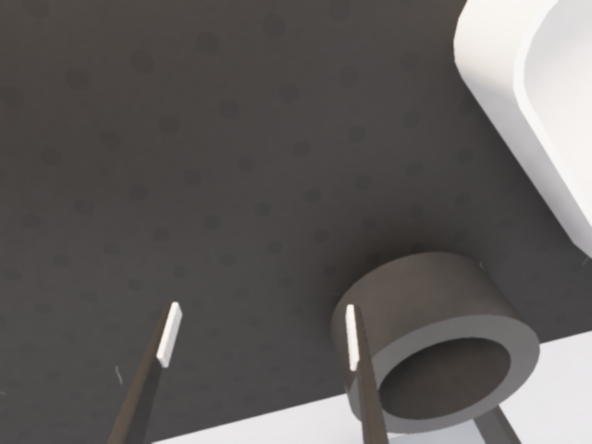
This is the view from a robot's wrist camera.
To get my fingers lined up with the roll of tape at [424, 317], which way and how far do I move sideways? Right 2.9 inches.
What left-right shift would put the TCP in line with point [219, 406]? Left 1.8 inches.
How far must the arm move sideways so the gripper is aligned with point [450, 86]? Right 3.0 inches.
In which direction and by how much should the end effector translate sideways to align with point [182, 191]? Left 1.7 inches.
